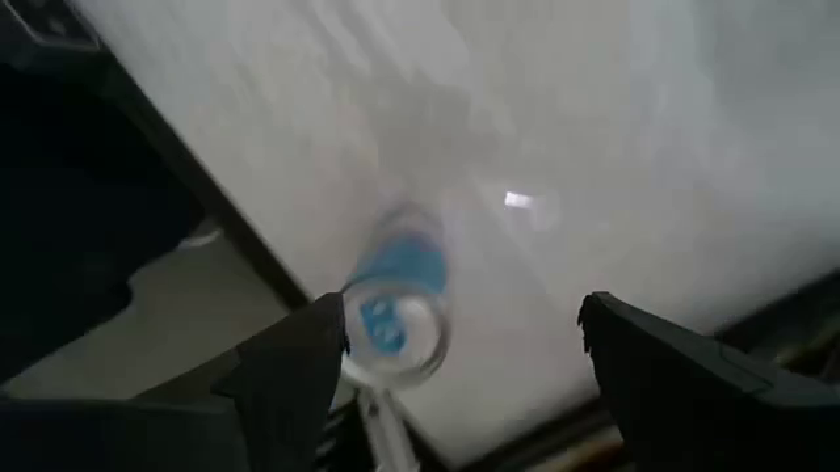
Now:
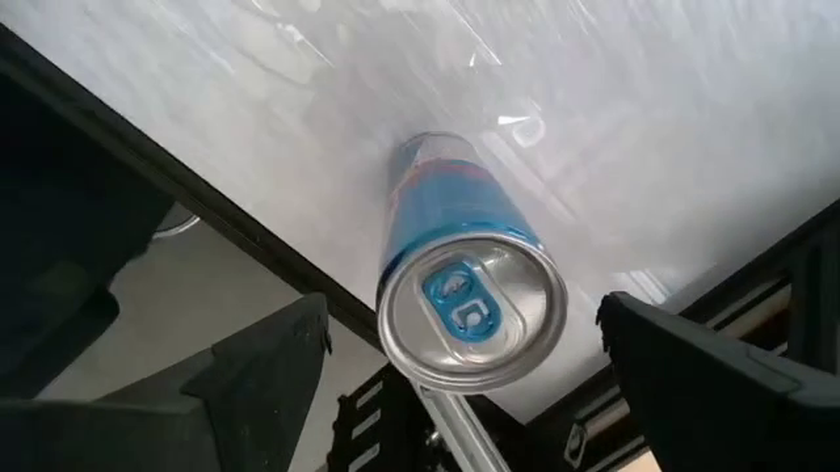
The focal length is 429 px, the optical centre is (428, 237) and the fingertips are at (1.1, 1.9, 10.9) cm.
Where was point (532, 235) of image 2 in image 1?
[445, 296]
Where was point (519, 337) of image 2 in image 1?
[416, 360]
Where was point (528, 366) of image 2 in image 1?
[419, 380]
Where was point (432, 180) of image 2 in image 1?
[397, 241]
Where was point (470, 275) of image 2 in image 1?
[391, 308]
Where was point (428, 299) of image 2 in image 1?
[362, 316]
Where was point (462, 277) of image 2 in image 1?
[385, 306]
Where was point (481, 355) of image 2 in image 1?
[390, 364]
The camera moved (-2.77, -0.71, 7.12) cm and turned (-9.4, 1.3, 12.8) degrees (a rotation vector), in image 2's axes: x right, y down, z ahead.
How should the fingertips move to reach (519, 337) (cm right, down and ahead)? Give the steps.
Same point in image 1: (416, 360)
Lens distortion: small
Without the rotation = (416, 360) rotated by (9.4, -1.3, -12.8) degrees = (426, 288)
Disparity in x = 426 − 519 = -93 px
Pixels from centre = 426 − 428 = -2 px
Depth = (focal length × move right − pixels from centre × move ahead) / disparity = (429 × (-2.77) − (-2) × 7.12) / (-93) = (-1188.33 − (-14.24)) / (-93) = -1174.09 / (-93) = 12.6 cm
Right of the camera = (x − centre x) × depth / focal length = (519 − 428) × 12.6 / 429 = 2.7 cm
Down from the camera = (y − centre y) × depth / focal length = (337 − 237) × 12.6 / 429 = 2.9 cm
Offset = (right, down, depth) − fingertips = (2.7, 2.9, 12.6) − (1.1, 1.9, 10.9) = (1.6, 1.0, 1.7) cm
Would the fingertips close on that exact spot? maybe
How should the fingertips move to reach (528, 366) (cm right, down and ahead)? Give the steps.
Same point in image 1: (419, 380)
Lens distortion: small
Without the rotation = (419, 380) rotated by (9.4, -1.3, -12.8) degrees = (433, 305)
Disparity in x = 433 − 528 = -95 px
Pixels from centre = 433 − 428 = 5 px
Depth = (focal length × move right − pixels from centre × move ahead) / disparity = (429 × (-2.77) − 5 × 7.12) / (-95) = (-1188.33 − 35.6) / (-95) = -1223.93 / (-95) = 12.9 cm
Right of the camera = (x − centre x) × depth / focal length = (528 − 428) × 12.9 / 429 = 3.0 cm
Down from the camera = (y − centre y) × depth / focal length = (366 − 237) × 12.9 / 429 = 3.9 cm
Offset = (right, down, depth) − fingertips = (3.0, 3.9, 12.9) − (1.1, 1.9, 10.9) = (1.9, 2.0, 2.0) cm
Would the fingertips close on that exact spot? no
